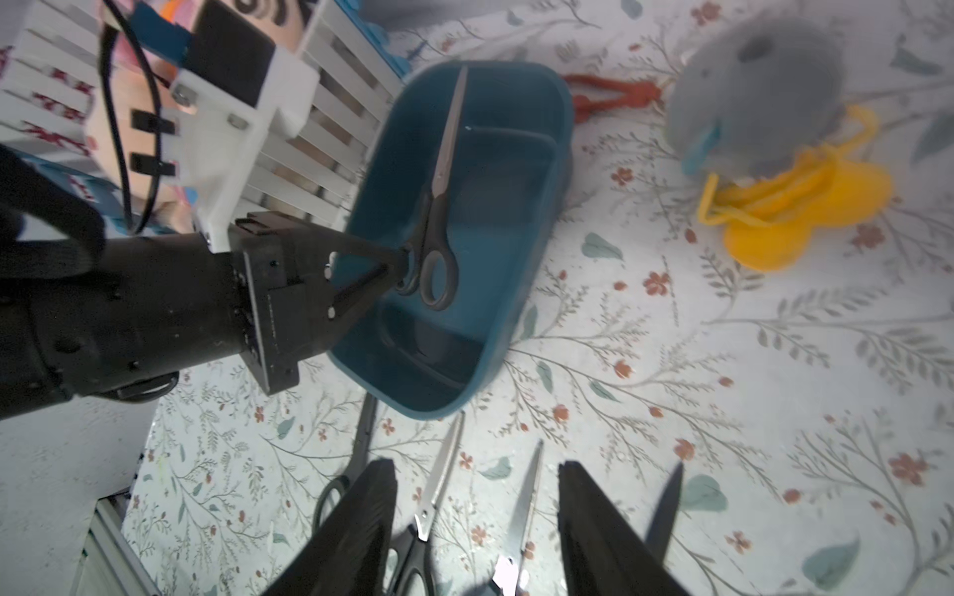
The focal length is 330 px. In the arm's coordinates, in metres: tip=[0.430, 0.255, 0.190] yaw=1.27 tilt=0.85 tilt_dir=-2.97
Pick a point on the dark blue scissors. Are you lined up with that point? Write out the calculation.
Dark blue scissors: at (429, 249)
Going straight down, the gripper lands at: (581, 428)
Offset right in the image: about -0.076 m
Offset up in the image: about 0.108 m
Image right, in the arm's axes = (cos(yaw), sin(yaw)) = (cos(1.27), sin(1.27)) = (0.296, 0.955)
Image up, in the arm's axes = (-sin(yaw), cos(yaw)) = (-0.955, 0.296)
Move = offset right * image right + offset up * image up = -0.076 * (0.296, 0.955) + 0.108 * (-0.955, 0.296) = (-0.126, -0.041) m
Goal = tip + move = (0.430, 0.255) + (-0.126, -0.041) = (0.304, 0.214) m
Distance to move = sqrt((-0.126)^2 + (-0.041)^2) = 0.133 m
Lined up (within 0.02 m)? 0.133 >= 0.02, so no
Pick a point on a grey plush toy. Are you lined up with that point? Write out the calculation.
Grey plush toy: at (753, 104)
Going straight down, the gripper lands at: (581, 428)
Offset right in the image: about 0.107 m
Offset up in the image: about 0.154 m
Image right, in the arm's axes = (cos(yaw), sin(yaw)) = (cos(1.27), sin(1.27)) = (0.296, 0.955)
Image up, in the arm's axes = (-sin(yaw), cos(yaw)) = (-0.955, 0.296)
Move = offset right * image right + offset up * image up = 0.107 * (0.296, 0.955) + 0.154 * (-0.955, 0.296) = (-0.115, 0.148) m
Goal = tip + move = (0.430, 0.255) + (-0.115, 0.148) = (0.315, 0.403) m
Distance to move = sqrt((-0.115)^2 + 0.148^2) = 0.187 m
Lined up (within 0.02 m)? 0.187 >= 0.02, so no
